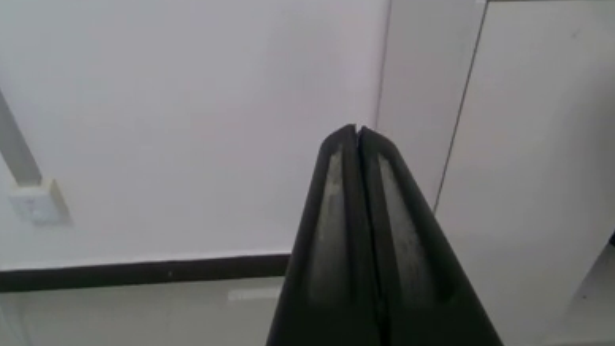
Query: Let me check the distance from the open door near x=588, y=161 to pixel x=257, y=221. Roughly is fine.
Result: The segment joining the open door near x=588, y=161 and pixel x=257, y=221 has a length of 63 centimetres.
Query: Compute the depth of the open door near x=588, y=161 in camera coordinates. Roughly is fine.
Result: In this image, the depth of the open door near x=588, y=161 is roughly 55 centimetres.
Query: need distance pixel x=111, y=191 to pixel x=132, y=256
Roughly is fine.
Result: The estimated distance from pixel x=132, y=256 to pixel x=111, y=191 is 19 centimetres.
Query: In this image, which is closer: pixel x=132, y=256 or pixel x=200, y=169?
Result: Weighing pixel x=132, y=256 against pixel x=200, y=169 for camera distance, the nearer is pixel x=200, y=169.
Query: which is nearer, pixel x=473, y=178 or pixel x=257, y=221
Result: Of pixel x=473, y=178 and pixel x=257, y=221, the lower depth value goes to pixel x=473, y=178.
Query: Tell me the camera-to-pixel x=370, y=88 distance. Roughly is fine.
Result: From the lens, pixel x=370, y=88 is about 82 centimetres away.
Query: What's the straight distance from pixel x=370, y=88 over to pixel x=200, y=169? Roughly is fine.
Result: Pixel x=200, y=169 lies at a distance from pixel x=370, y=88 of about 33 centimetres.
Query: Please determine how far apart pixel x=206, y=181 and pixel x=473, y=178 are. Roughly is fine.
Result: Measured in 3D, the distance from pixel x=206, y=181 to pixel x=473, y=178 is 54 centimetres.
